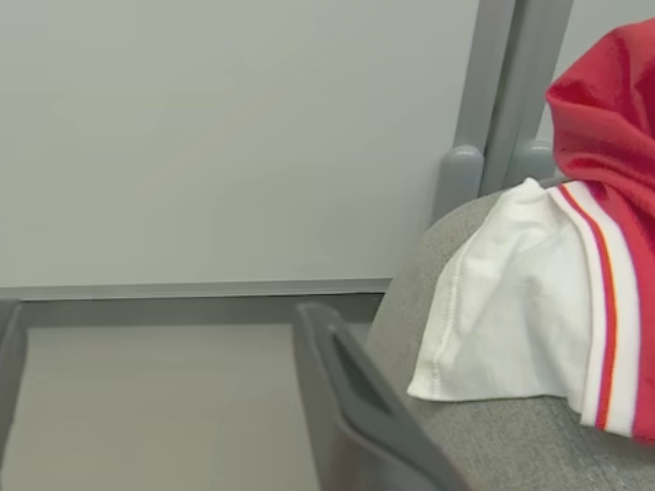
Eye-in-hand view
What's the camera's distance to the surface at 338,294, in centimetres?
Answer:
Approximately 84.0 cm
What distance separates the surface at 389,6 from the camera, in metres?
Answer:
Approximately 0.664 m
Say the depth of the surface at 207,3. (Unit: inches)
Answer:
Approximately 24.9 in
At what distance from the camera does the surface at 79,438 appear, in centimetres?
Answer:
Approximately 68.3 cm
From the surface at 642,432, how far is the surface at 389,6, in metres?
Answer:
Approximately 0.491 m
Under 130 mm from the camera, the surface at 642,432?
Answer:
No
